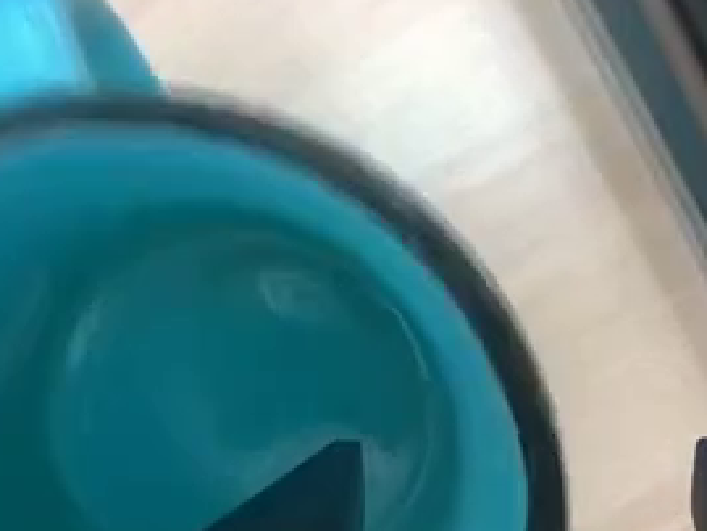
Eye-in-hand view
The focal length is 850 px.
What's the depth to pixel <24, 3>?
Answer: approx. 127 mm
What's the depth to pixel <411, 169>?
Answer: approx. 201 mm
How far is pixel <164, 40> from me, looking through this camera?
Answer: approx. 206 mm
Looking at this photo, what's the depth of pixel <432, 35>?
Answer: approx. 201 mm
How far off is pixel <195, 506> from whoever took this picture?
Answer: approx. 197 mm
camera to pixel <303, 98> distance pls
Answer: approx. 203 mm
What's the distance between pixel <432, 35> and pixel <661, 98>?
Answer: approx. 56 mm
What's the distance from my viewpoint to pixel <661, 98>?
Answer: approx. 198 mm
